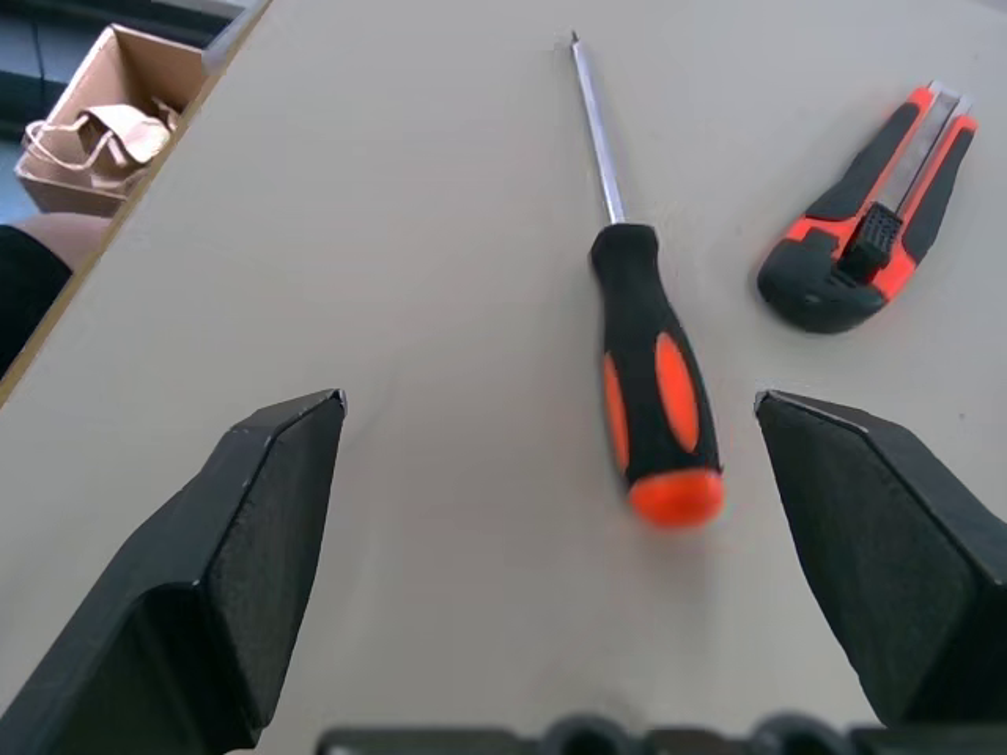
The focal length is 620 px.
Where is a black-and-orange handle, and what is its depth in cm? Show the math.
Location: (655, 394)
Edges: (605, 383), (698, 367)
Apparent size = √((698 - 605)² + (383 - 367)²) = 94 px
Actual size ≈ 2.3 cm
Depth = focal length · actual size / apparent size = 620 · 2.3 / 94 = 15.2 cm
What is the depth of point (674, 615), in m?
0.14
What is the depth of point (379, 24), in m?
0.21
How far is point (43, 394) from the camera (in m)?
0.14
